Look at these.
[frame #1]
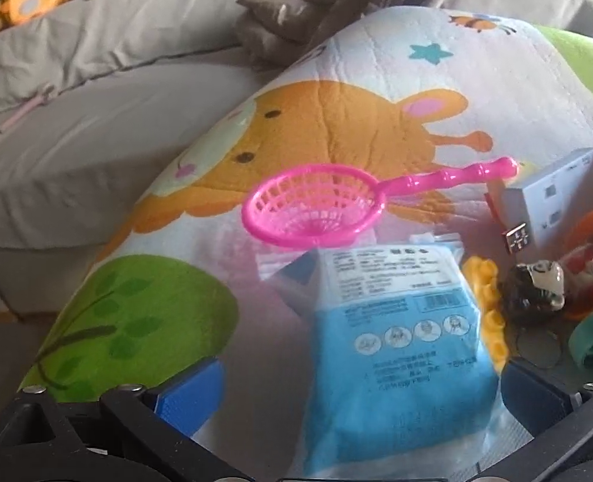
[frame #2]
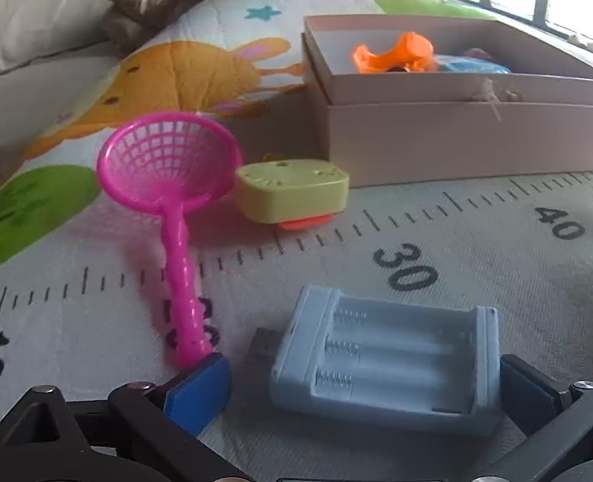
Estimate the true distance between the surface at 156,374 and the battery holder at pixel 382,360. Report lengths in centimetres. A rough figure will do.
About 9cm.
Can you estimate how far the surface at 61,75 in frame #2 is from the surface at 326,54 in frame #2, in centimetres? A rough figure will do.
74cm or so.
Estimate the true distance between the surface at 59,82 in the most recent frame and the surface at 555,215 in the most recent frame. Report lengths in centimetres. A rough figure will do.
About 94cm, straight-line.
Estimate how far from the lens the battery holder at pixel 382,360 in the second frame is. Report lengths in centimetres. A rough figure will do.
I'd say 14cm.
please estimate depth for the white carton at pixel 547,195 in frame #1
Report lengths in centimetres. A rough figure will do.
It's roughly 20cm from the lens.
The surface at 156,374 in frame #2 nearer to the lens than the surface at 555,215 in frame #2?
yes
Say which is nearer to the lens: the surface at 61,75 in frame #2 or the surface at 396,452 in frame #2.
The surface at 396,452 in frame #2 is nearer.
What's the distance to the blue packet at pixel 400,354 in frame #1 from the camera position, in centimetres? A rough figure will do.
Roughly 14cm from the viewpoint.
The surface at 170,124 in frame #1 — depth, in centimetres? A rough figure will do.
The surface at 170,124 in frame #1 sits about 72cm away.
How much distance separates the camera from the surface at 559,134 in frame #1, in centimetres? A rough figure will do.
I'd estimate 33cm.
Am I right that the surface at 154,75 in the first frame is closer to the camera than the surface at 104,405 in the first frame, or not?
no
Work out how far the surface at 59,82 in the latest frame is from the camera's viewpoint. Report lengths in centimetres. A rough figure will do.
Somewhere near 80cm.
